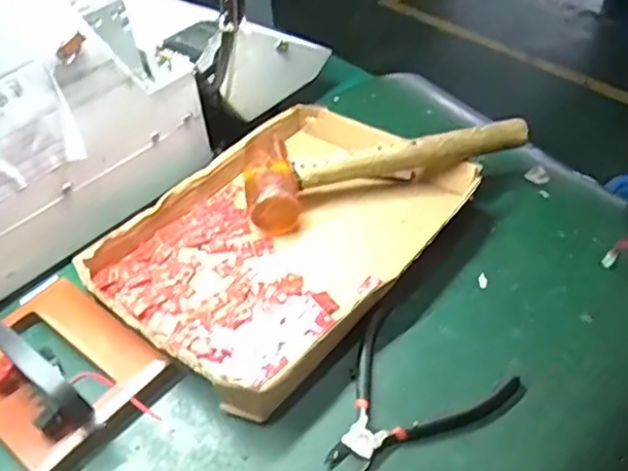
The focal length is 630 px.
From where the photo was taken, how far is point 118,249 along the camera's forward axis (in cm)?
57.0

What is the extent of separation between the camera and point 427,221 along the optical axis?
23.53 inches

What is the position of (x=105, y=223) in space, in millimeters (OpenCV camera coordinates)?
(-195, -11, 587)

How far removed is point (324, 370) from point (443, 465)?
111 mm

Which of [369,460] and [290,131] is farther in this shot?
[290,131]

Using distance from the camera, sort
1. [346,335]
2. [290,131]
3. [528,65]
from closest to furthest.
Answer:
1. [346,335]
2. [290,131]
3. [528,65]

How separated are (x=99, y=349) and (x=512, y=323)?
0.334 meters

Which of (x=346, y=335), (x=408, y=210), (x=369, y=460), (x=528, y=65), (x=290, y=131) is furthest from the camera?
(x=528, y=65)

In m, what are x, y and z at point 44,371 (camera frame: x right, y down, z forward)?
(-0.183, 0.093, 0.427)

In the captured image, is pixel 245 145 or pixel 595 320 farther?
pixel 245 145

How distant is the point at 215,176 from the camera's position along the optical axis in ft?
2.098

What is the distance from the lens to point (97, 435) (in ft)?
1.497

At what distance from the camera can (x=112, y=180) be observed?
23.06 inches

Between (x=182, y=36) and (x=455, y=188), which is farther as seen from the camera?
(x=182, y=36)

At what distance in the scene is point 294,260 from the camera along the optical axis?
1.860 feet

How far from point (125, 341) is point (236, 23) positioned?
0.932 feet

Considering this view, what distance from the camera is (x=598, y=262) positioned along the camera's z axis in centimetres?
54.1

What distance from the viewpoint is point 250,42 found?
0.649m

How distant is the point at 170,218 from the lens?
63.1 centimetres

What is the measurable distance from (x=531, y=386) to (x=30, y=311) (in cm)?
41.0

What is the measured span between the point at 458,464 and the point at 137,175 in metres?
0.385

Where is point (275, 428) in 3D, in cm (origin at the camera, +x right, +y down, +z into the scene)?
(-2.8, 14.2, 46.2)

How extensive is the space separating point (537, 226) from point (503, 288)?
0.085m
